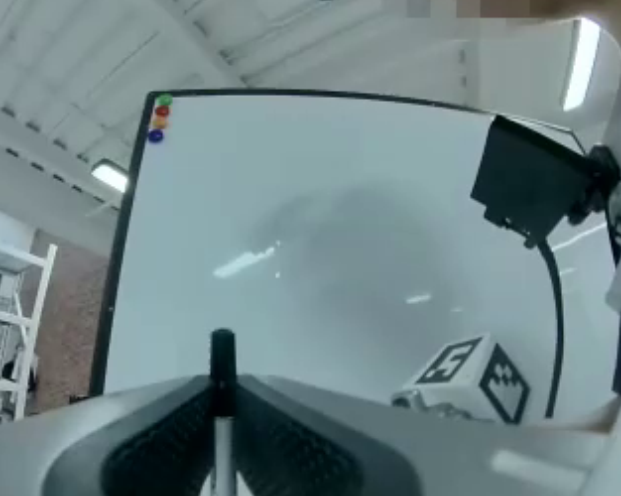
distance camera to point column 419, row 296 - 44 cm.
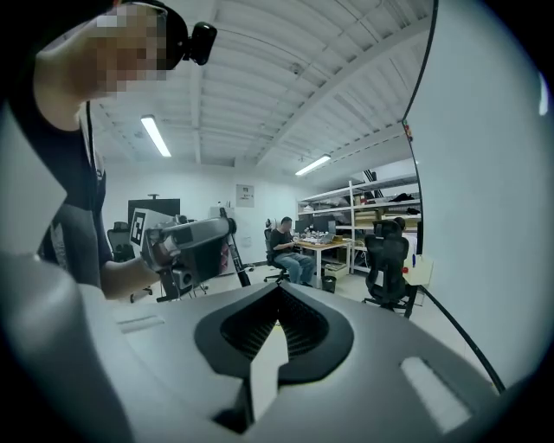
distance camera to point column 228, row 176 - 317 cm.
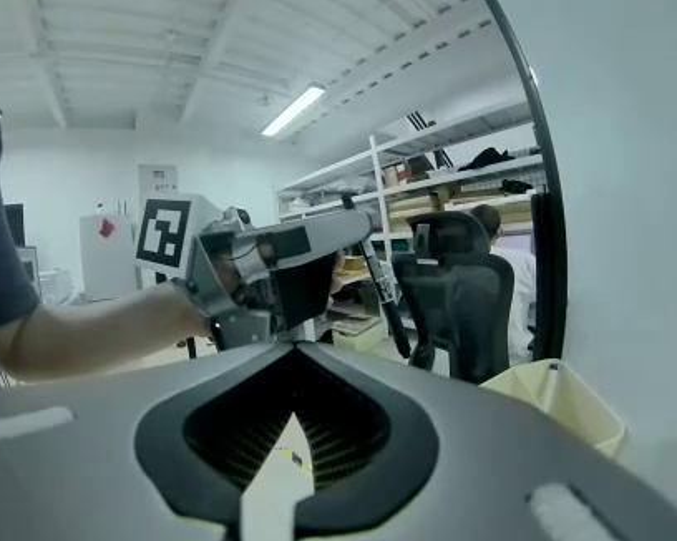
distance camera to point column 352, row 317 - 246 cm.
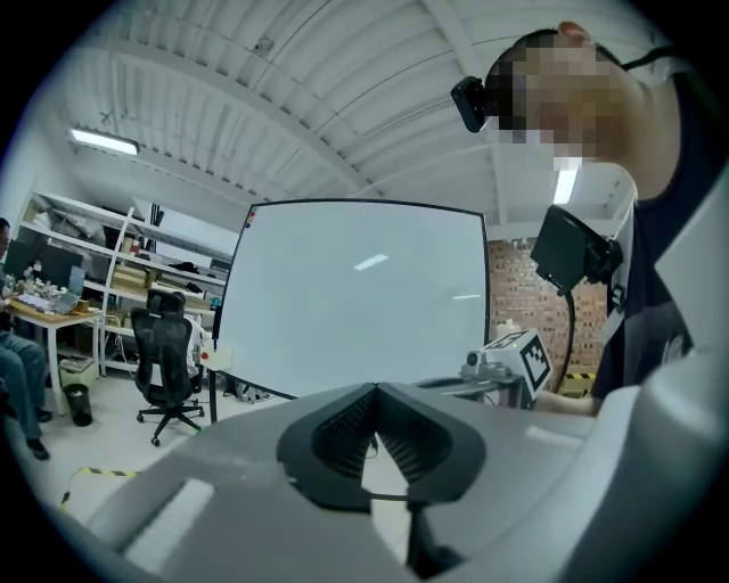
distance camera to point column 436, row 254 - 63 cm.
